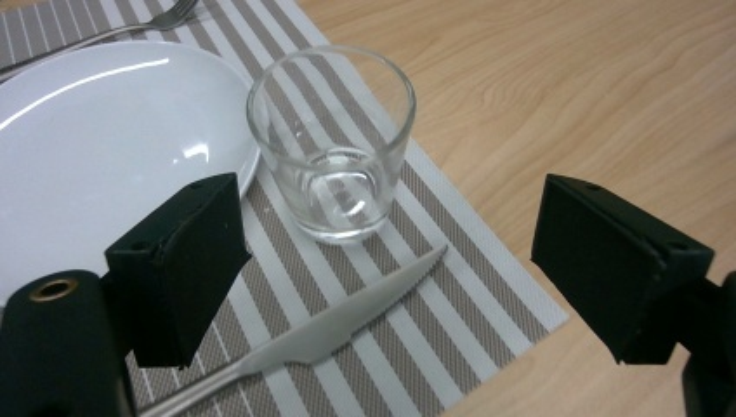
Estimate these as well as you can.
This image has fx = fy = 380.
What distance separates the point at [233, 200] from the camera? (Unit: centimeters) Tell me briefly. Approximately 9.4 cm.
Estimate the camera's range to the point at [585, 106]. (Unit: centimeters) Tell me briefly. It's roughly 28.0 cm from the lens.
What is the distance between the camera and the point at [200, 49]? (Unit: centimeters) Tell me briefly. About 27.9 cm from the camera.
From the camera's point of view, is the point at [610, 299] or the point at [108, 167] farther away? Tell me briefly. the point at [108, 167]
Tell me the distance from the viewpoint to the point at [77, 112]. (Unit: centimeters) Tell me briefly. Its depth is about 26.4 cm.
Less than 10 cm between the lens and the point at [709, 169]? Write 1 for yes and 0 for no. 0
